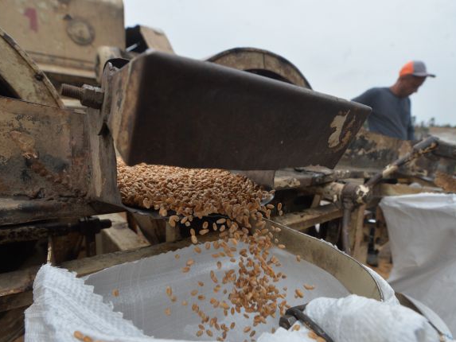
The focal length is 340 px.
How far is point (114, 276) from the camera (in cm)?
74.0
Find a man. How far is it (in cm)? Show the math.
Location: (395, 102)
Edges: (378, 132), (418, 61)
Size in the image = √((418 - 378)² + (132 - 61)²) = 81 px
Real size ≈ 55.4 cm
Depth = focal length · real size / size in the image = 340 · 55.4 / 81 = 232.5 cm
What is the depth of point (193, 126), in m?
0.545
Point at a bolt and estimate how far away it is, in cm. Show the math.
Location: (84, 95)
Edges: (60, 87), (102, 99)
Size in the image = √((102 - 60)² + (99 - 87)²) = 44 px
Real size ≈ 7.6 cm
Depth = focal length · real size / size in the image = 340 · 7.6 / 44 = 58.7 cm
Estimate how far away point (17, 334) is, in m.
0.728
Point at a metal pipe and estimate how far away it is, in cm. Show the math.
Location: (405, 159)
Edges: (366, 185), (438, 138)
Size in the image = √((438 - 366)² + (185 - 138)²) = 86 px
Real size ≈ 34.7 cm
Depth = focal length · real size / size in the image = 340 · 34.7 / 86 = 137.2 cm
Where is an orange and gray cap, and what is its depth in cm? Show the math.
Location: (415, 69)
Edges: (402, 68), (435, 75)
Size in the image = √((435 - 402)² + (75 - 68)²) = 34 px
Real size ≈ 22.6 cm
Depth = focal length · real size / size in the image = 340 · 22.6 / 34 = 226.0 cm
